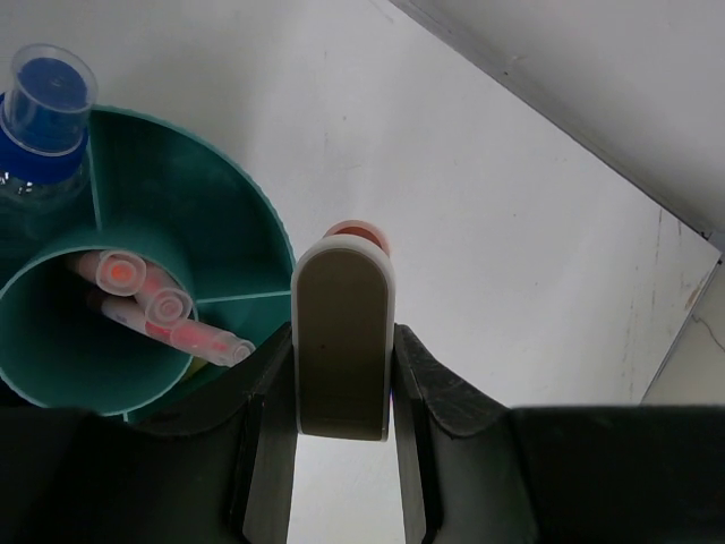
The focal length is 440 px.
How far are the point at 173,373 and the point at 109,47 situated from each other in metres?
0.172

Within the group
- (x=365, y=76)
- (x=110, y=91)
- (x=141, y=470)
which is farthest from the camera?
(x=365, y=76)

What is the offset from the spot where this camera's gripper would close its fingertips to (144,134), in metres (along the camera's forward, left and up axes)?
(0.074, 0.106, 0.089)

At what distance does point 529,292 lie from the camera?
38.5cm

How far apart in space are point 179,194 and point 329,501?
0.898 feet

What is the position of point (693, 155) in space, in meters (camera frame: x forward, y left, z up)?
(0.366, -0.274, 0.103)

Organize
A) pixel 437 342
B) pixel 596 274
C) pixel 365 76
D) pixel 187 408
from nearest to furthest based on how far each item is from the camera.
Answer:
pixel 187 408
pixel 365 76
pixel 437 342
pixel 596 274

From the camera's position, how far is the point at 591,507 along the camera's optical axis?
0.096ft

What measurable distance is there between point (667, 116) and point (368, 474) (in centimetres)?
36.6

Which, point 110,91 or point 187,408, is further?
point 110,91

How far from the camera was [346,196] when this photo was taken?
0.296 m

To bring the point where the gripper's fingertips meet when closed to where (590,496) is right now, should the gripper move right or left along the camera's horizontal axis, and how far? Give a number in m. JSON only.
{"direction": "right", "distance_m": 0.021}

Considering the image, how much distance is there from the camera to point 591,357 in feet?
1.461

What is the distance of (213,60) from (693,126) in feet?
1.111

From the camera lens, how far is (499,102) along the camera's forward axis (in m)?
0.319

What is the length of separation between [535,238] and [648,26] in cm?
16.5

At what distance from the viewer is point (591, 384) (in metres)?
0.458

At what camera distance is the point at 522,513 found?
0.030 m

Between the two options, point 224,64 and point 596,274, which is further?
point 596,274

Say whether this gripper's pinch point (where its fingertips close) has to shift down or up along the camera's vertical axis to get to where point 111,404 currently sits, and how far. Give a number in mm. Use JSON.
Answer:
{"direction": "down", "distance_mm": 34}

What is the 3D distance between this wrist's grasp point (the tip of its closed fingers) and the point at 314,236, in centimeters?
15.5

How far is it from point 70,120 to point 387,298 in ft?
0.419

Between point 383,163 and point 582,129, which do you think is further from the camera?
point 582,129

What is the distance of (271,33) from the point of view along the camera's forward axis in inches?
9.86

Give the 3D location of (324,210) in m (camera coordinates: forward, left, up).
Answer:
(0.293, 0.027, 0.045)

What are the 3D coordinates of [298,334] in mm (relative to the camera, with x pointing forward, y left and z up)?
(119, 18, -15)

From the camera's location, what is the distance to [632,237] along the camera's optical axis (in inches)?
16.40
